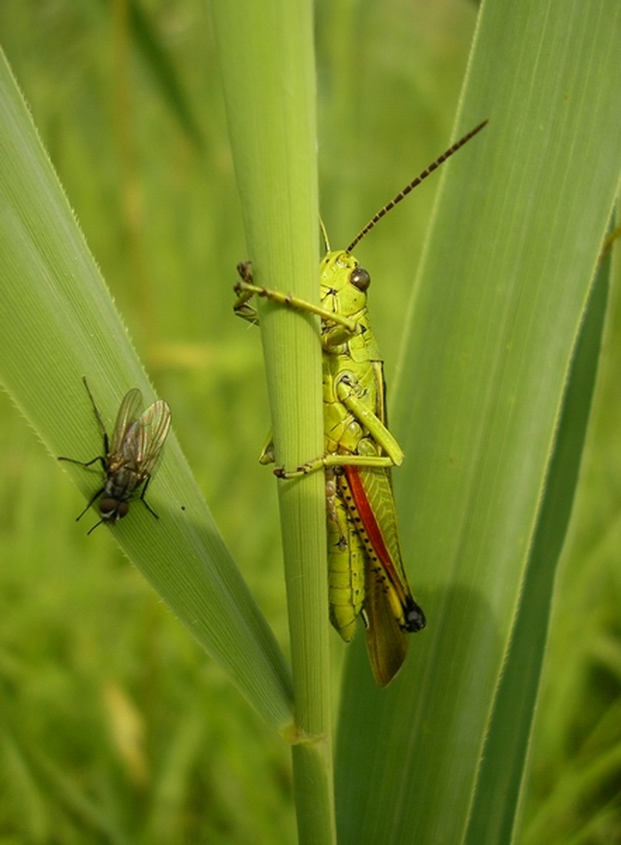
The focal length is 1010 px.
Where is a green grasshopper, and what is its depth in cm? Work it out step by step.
Pixel: (356, 455)
Opposite edges: (323, 227), (378, 683)
Apparent span = √((378 - 323)² + (683 - 227)²) = 459 px
Real span ≈ 3.4 cm
Distance = focal length × real span / apparent span = 1010 × 3.4 / 459 = 7.5 cm
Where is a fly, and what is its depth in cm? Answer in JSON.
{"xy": [127, 455], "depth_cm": 5.6}
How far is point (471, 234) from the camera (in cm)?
6.3
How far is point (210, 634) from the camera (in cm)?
5.3
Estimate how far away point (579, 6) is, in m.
0.058
